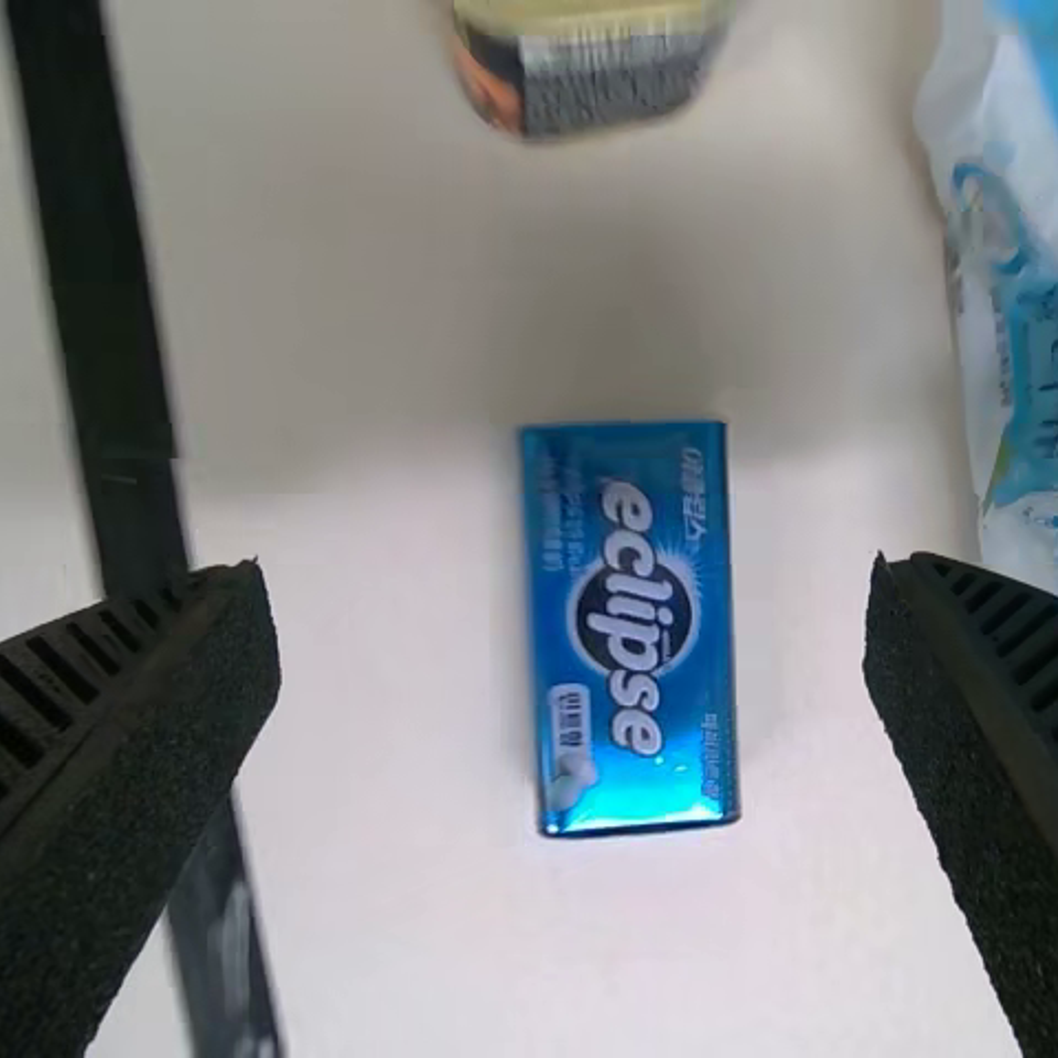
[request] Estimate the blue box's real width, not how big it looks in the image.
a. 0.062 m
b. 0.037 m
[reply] b
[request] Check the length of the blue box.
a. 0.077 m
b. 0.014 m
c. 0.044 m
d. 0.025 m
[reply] a
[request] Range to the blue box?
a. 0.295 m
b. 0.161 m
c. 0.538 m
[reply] b
